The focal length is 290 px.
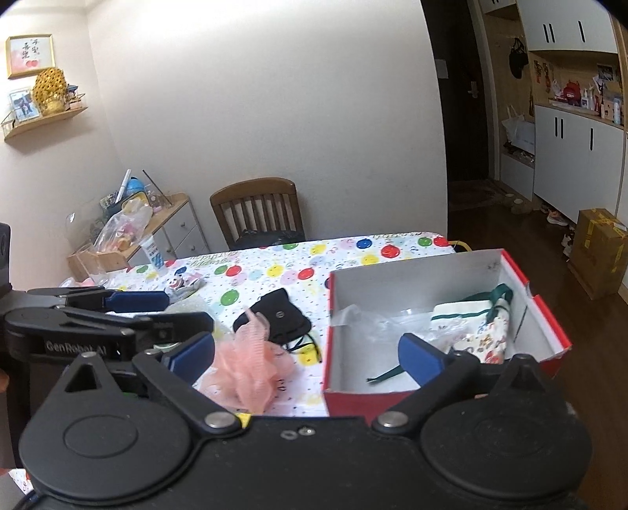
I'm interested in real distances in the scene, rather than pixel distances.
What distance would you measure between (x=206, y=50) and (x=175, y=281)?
107.2cm

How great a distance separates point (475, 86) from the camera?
2.166 m

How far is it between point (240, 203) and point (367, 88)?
2.651 ft

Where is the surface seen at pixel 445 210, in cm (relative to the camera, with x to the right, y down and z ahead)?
(69.3, -28.9, 135.2)

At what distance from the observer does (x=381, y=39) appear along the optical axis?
3.068 ft

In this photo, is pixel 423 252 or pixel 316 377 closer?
pixel 316 377

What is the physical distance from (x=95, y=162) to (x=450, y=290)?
5.066 ft

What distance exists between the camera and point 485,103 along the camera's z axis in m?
2.235

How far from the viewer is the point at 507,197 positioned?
2.177 m

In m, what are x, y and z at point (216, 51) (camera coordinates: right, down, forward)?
(-0.413, -0.962, 0.994)

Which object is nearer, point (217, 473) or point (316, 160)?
point (217, 473)

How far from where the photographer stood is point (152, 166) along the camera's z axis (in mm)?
1302

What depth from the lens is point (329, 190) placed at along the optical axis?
1.345 meters

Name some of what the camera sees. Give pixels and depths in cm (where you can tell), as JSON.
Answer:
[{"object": "red shoe box", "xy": [393, 396], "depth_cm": 24.8}, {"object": "printed cloth bag", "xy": [487, 341], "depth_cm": 33.4}, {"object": "pink mesh sponge", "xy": [247, 368]}, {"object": "wooden chair", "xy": [255, 212], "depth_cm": 141.3}, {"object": "balloon-print tablecloth", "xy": [275, 263], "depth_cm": 69.4}, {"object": "clear plastic bag", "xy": [377, 325]}]

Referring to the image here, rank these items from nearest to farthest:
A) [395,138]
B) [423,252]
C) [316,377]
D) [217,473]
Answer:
[217,473], [316,377], [423,252], [395,138]

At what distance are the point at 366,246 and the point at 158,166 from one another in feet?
3.942

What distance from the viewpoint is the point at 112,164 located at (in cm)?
121.6

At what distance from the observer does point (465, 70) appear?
6.869ft
